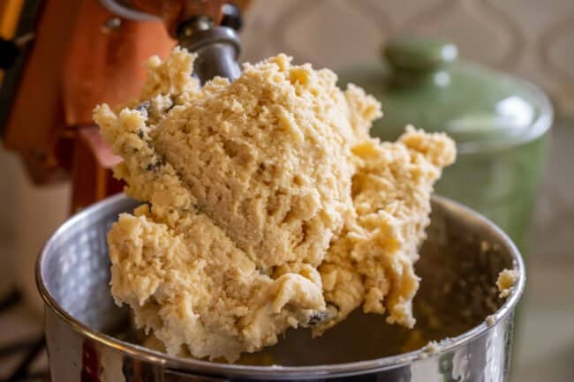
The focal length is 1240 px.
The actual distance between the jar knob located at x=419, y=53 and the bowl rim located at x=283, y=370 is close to seventeen inches.
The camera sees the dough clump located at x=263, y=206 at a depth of twenty-three inches.
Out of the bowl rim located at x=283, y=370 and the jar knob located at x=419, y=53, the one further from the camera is the jar knob.
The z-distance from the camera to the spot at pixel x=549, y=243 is forty-eight inches.
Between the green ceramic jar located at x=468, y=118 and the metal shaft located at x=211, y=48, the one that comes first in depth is the metal shaft.
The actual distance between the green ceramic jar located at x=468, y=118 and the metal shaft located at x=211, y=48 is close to eleven inches.
